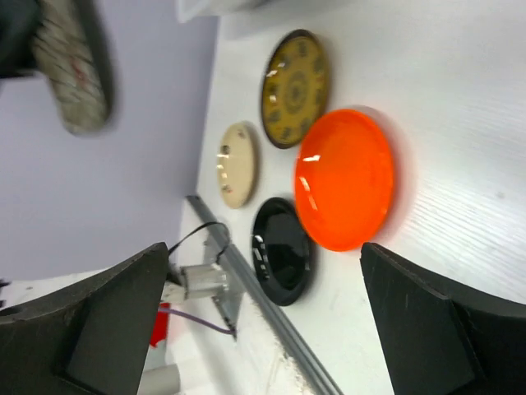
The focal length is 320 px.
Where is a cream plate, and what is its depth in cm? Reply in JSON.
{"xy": [236, 155], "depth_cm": 58.7}
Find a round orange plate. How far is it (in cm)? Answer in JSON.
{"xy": [343, 177], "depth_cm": 35.0}
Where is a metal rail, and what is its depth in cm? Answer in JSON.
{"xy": [233, 262], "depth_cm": 60.0}
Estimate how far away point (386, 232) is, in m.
0.306
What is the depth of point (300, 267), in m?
0.411
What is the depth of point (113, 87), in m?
0.675
